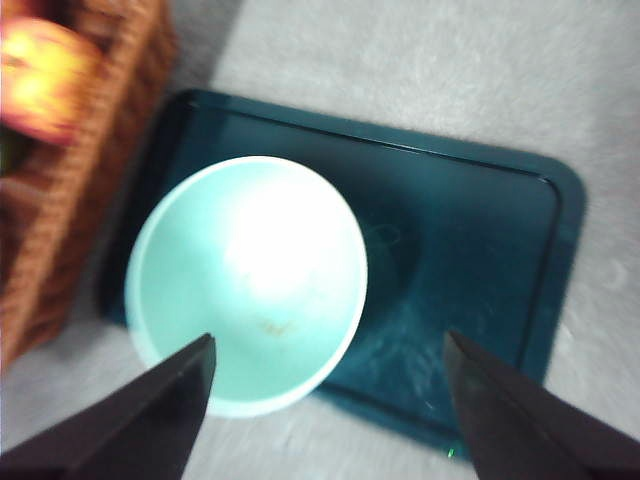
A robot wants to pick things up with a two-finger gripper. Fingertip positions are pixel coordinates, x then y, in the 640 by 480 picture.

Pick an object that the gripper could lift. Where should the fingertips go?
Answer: [[288, 262], [354, 165]]

